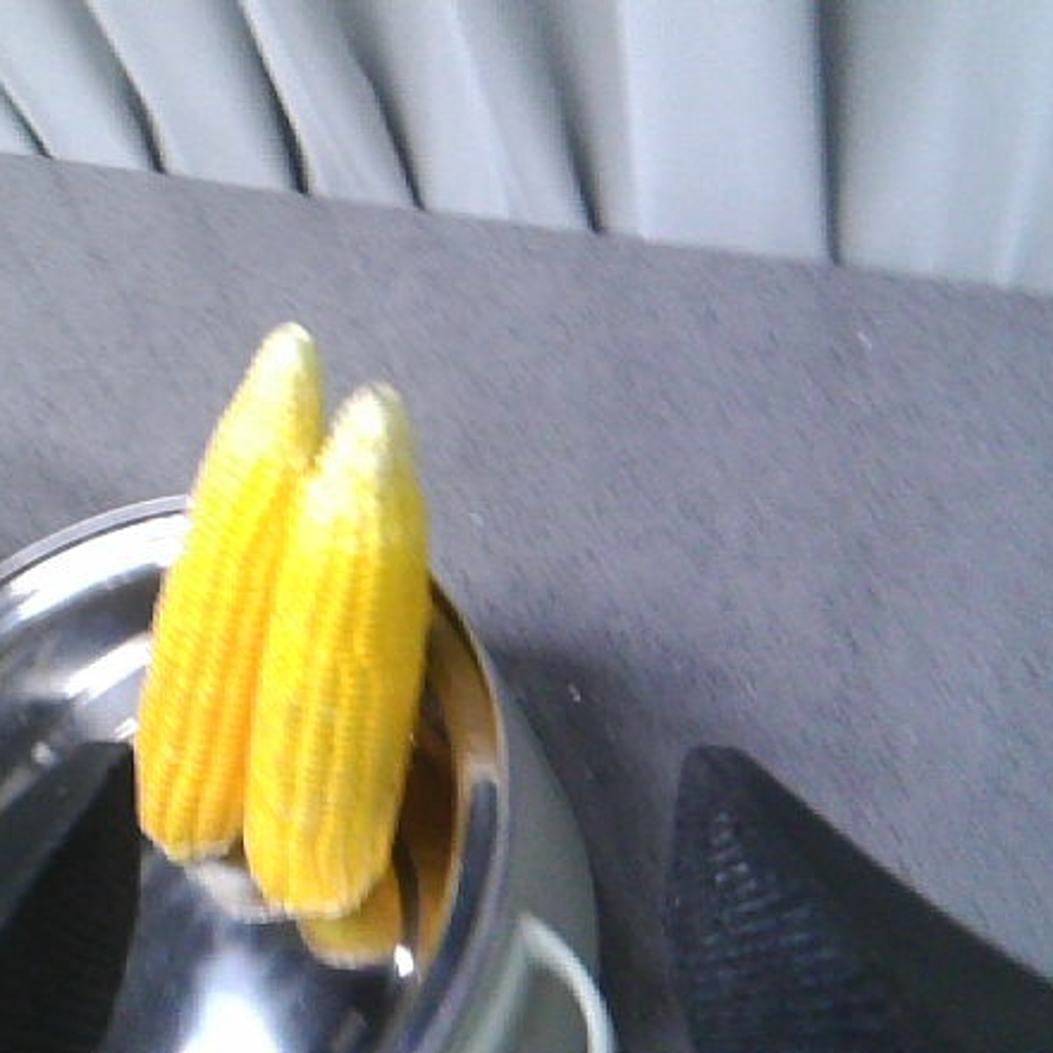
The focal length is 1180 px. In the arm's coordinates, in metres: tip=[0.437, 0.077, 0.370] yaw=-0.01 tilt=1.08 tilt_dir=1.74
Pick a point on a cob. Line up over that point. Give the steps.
Cob: at (213, 602)
Spot straight below the gripper: below the image
Gap right in the image ≈ -0.110 m
Gap up in the image ≈ 0.158 m
Image right, in the arm's axes = (cos(yaw), sin(yaw)) = (cos(-0.01), sin(-0.01)) = (1.000, -0.010)
Image up, in the arm's axes = (-sin(yaw), cos(yaw)) = (0.010, 1.000)
Move = gap right × image right + gap up × image up = -0.110 × (1.000, -0.010) + 0.158 × (0.010, 1.000) = (-0.108, 0.159) m
Goal = tip + move = (0.437, 0.077) + (-0.108, 0.159) = (0.329, 0.236) m
Length of the move = √((-0.108)² + 0.159²) = 0.192 m
Lined up before the move (within 0.02 m)? 0.192 ≥ 0.02, so no
